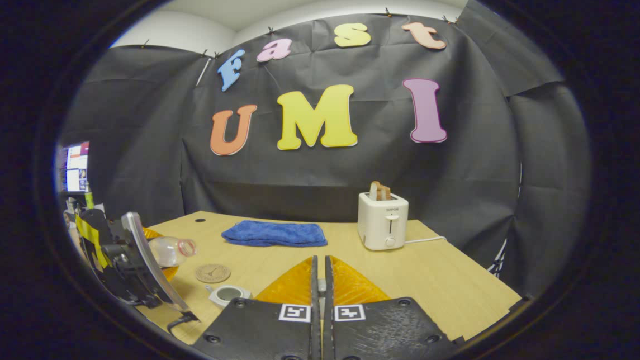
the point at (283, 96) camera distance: 31.2 inches.
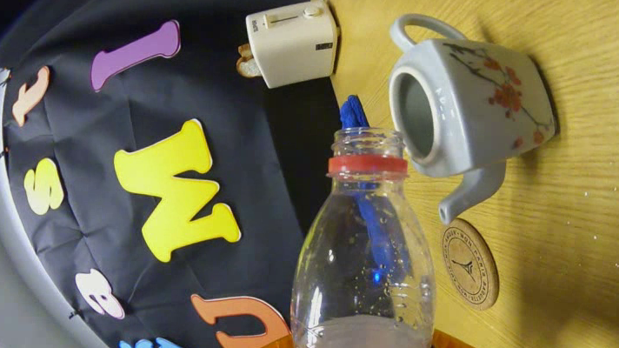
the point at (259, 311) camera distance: 26.0 inches.
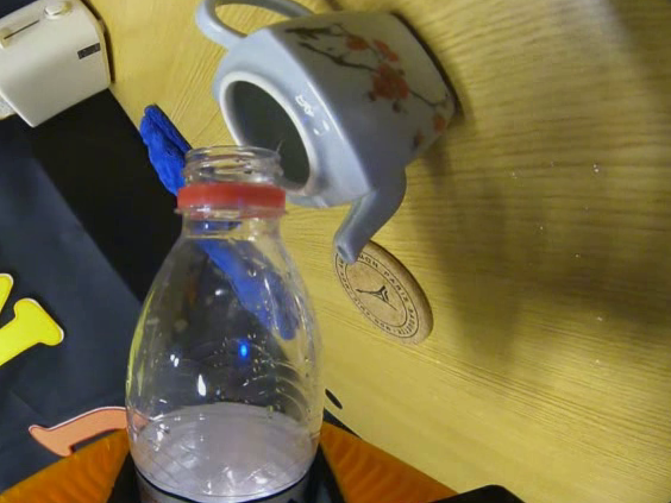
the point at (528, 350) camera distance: 7.2 inches.
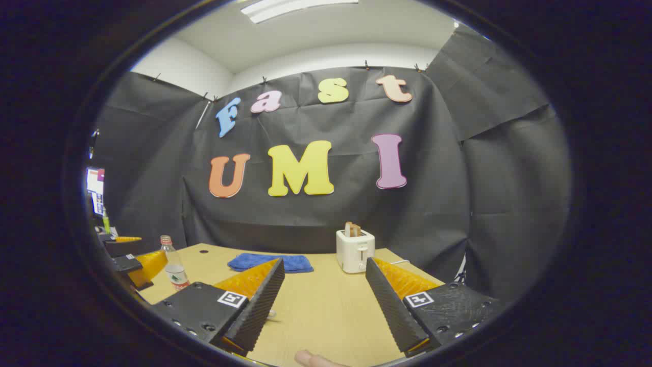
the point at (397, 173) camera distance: 29.7 inches.
